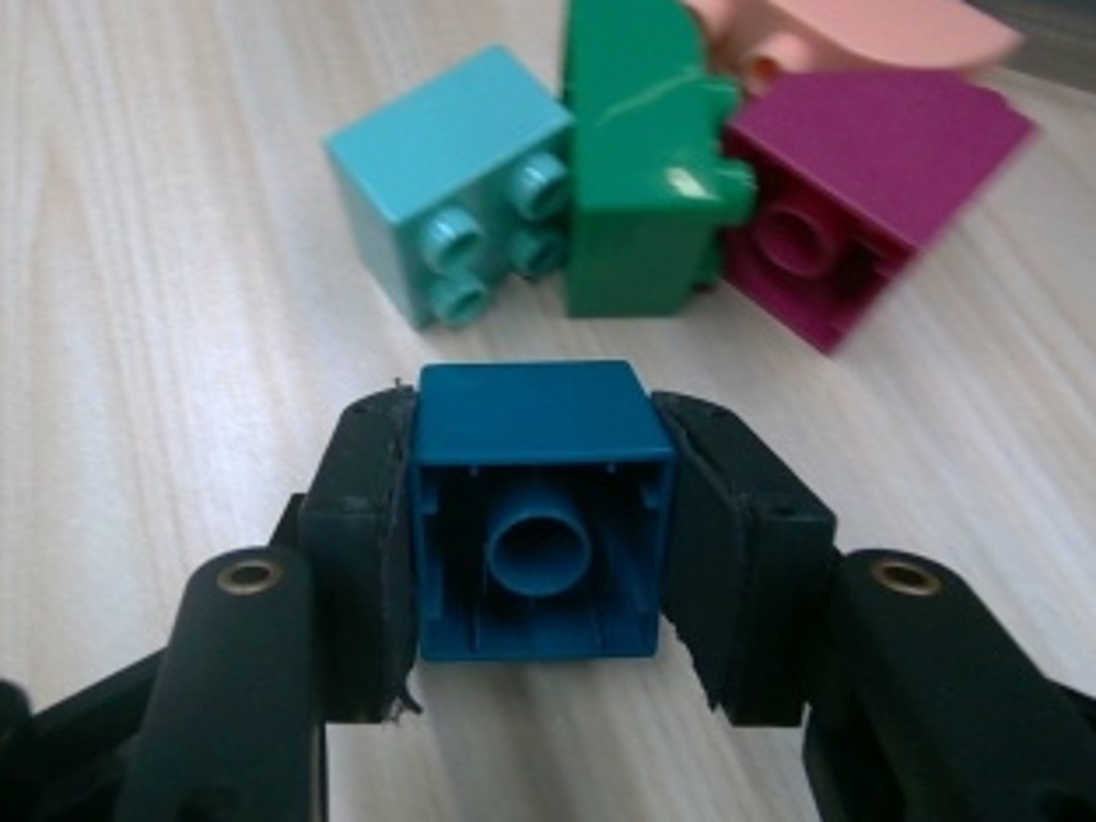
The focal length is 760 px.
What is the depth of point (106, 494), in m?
0.124
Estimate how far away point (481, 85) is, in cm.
11.3
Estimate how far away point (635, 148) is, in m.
0.107
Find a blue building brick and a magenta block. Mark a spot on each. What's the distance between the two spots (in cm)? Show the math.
Blue building brick: at (449, 173), depth ≈ 10.7 cm
Magenta block: at (873, 148), depth ≈ 10.4 cm
Offset across the image ≈ 5.9 cm
Depth offset = 10.7 - 10.4 = 0.3 cm
Straight-line distance = √(offset across the image² + depth offset²) = √(5.9² + 0.3²) = 5.9 cm
